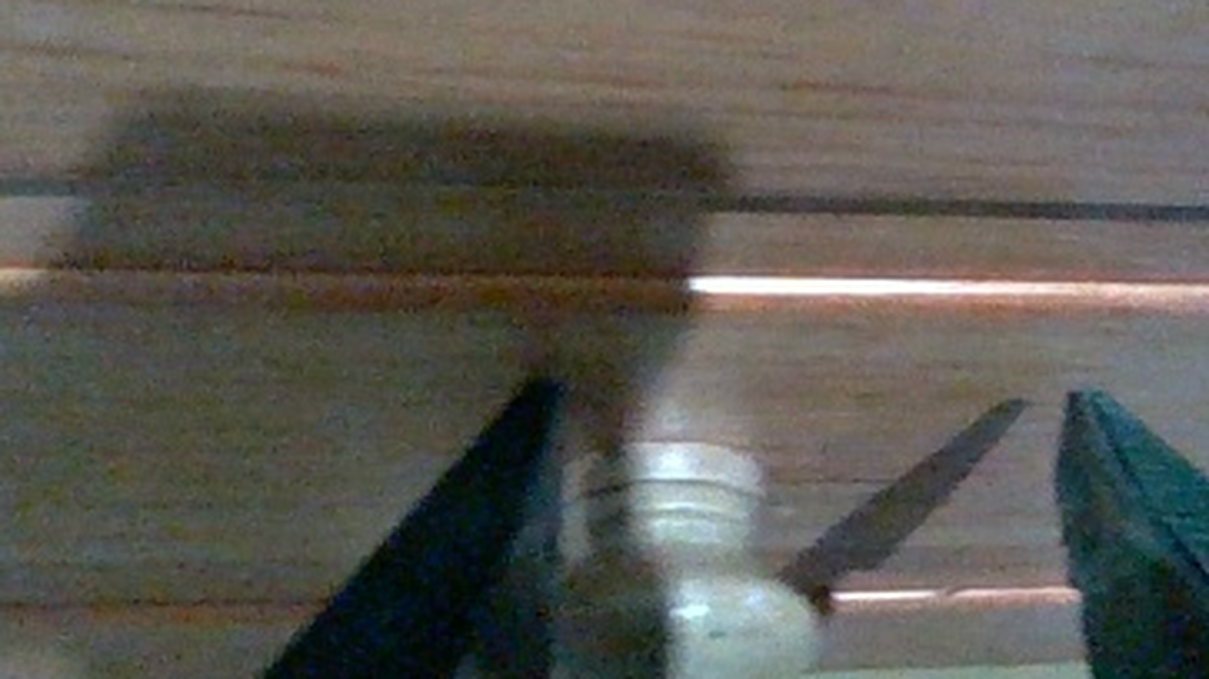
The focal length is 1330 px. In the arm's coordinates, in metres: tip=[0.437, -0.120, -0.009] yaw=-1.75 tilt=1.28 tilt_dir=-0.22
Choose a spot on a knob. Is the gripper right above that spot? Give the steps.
Knob: at (674, 580)
Spot straight below the gripper: (804, 438)
Gap right in the image ≈ -0.008 m
Gap up in the image ≈ -0.007 m
Image right, in the arm's axes = (cos(yaw), sin(yaw)) = (cos(-1.75), sin(-1.75)) = (-0.178, -0.984)
Image up, in the arm's axes = (-sin(yaw), cos(yaw)) = (0.984, -0.178)
Move = gap right × image right + gap up × image up = -0.008 × (-0.178, -0.984) + (-0.007) × (0.984, -0.178) = (-0.005, 0.009) m
New position = tip + move = (0.437, -0.120) + (-0.005, 0.009) = (0.432, -0.111) m
Length of the move = √((-0.005)² + 0.009²) = 0.010 m
Lined up (within 0.02 m)? 0.010 < 0.02, so yes
